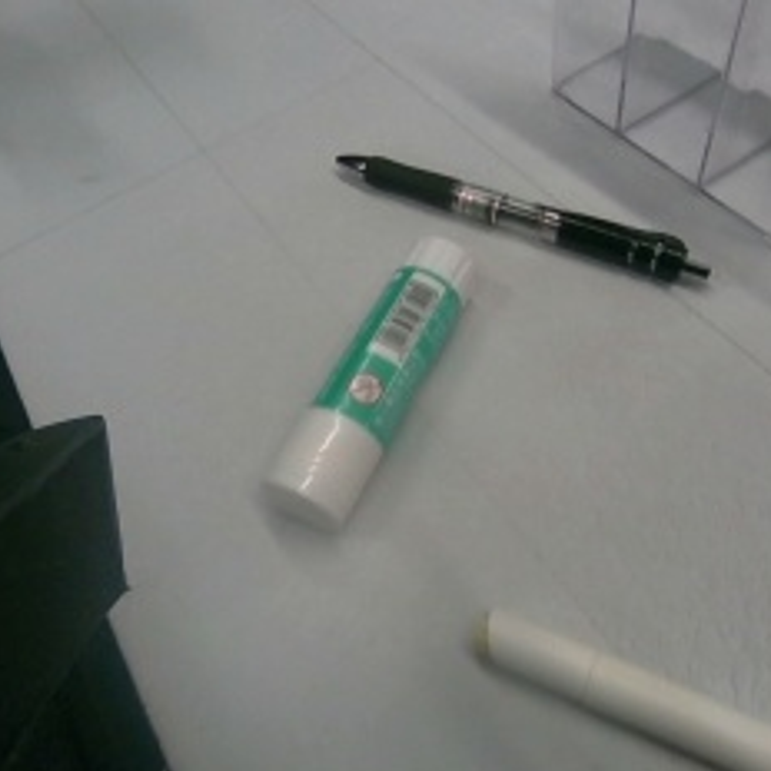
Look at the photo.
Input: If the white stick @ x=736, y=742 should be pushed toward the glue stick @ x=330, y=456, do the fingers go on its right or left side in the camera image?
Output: right
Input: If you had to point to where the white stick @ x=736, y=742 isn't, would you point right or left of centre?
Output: left
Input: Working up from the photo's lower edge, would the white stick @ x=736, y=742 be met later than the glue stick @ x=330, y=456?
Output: no
